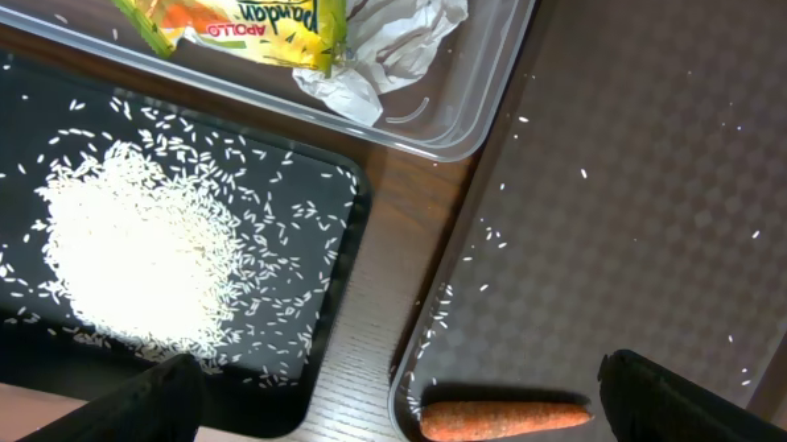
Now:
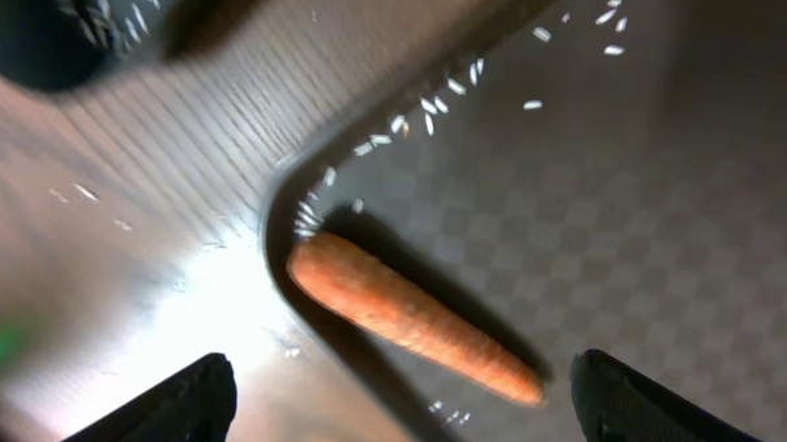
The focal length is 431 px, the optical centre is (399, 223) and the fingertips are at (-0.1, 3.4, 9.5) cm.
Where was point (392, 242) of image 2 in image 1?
[461, 386]
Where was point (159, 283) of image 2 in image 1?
out of view
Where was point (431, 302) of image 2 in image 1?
[499, 405]
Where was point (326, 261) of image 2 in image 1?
[438, 421]
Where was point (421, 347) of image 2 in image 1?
[511, 432]
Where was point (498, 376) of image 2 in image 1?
[558, 421]
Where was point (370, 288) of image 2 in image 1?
[467, 420]
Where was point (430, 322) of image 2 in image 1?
[506, 417]
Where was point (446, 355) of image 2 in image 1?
[525, 427]
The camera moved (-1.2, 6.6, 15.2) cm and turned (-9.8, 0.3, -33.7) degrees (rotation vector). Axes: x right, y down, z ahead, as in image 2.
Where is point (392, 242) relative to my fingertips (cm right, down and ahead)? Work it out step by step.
Same point in image 1: (461, 386)
Lens distortion: small
With the camera's turn undone = (461, 386) rotated by (9.8, -0.3, 33.7) degrees = (380, 316)
Disparity in y = 316 - 242 = 74 px
Pixels from centre = 316 - 223 = 93 px
Depth = (focal length * move down - pixels from centre * move ahead) / disparity = (431 * 6.6 - 93 * 15.2) / 74 = (2844.6 - 1413.6) / 74 = 1431 / 74 = 19.3 cm
Right of the camera = (x - centre x) * depth / focal length = (392 - 399) * 19.3 / 431 = -0.3 cm
Down from the camera = (y - centre y) * depth / focal length = (242 - 223) * 19.3 / 431 = 0.9 cm
Offset = (right, down, depth) - fingertips = (-0.3, 0.9, 19.3) - (-0.1, 3.4, 9.5) = (-0.2, -2.5, 9.8) cm
Between the fingers? no
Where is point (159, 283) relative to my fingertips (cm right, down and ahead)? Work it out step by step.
Same point in image 1: out of view, so can't triangulate
Depth by eye: about 20.5 cm
Right of the camera = (x - centre x) * depth / focal length = (159 - 399) * 20.5 / 431 = -11.4 cm
Down from the camera = (y - centre y) * depth / focal length = (283 - 223) * 20.5 / 431 = 2.9 cm
Offset = (right, down, depth) - fingertips = (-11.4, 2.9, 20.5) - (-0.1, 3.4, 9.5) = (-11.3, -0.5, 11.0) cm
Between the fingers? no
